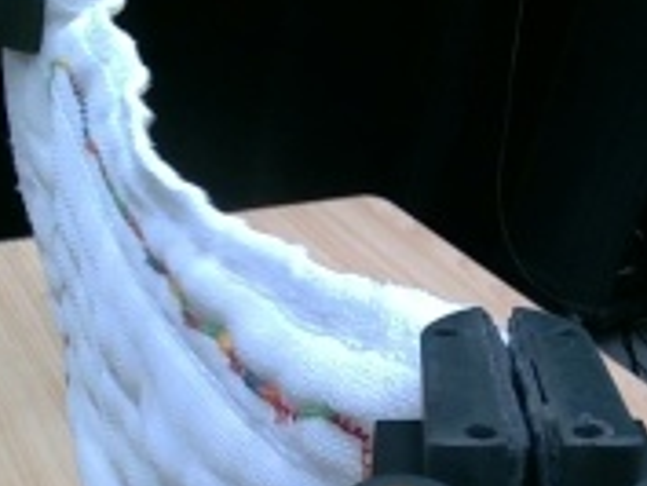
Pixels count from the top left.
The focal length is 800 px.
Q1. How much greater is the camera distance to the towel @ (191, 411) than to the spot at pixel (601, 392)?
[a] 11 centimetres
[b] 3 centimetres
[c] 5 centimetres
A1. a

Q2. Which one is farther, camera-wise: the spot at pixel (316, 140) or the spot at pixel (1, 275)?
[a] the spot at pixel (1, 275)
[b] the spot at pixel (316, 140)
A2. b

Q3. What's the distance from my viewpoint to the spot at pixel (232, 334)?
[a] 26 centimetres
[b] 17 centimetres
A3. b

Q4. Give me the range from the camera to the spot at pixel (173, 381).
[a] 174 centimetres
[b] 40 centimetres
[c] 84 centimetres
[d] 19 centimetres
A4. d

Q5. How far is the spot at pixel (173, 381) located from the towel @ (191, 411), in cm? Roughly is fine.
A5. 1 centimetre

Q6. how far is the spot at pixel (601, 392) from the spot at pixel (232, 334) in real life
[a] 48 centimetres
[b] 28 centimetres
[c] 10 centimetres
[d] 17 centimetres
A6. c

Q7. For this image, determine the depth of the spot at pixel (590, 60).
[a] 341 centimetres
[b] 169 centimetres
A7. b

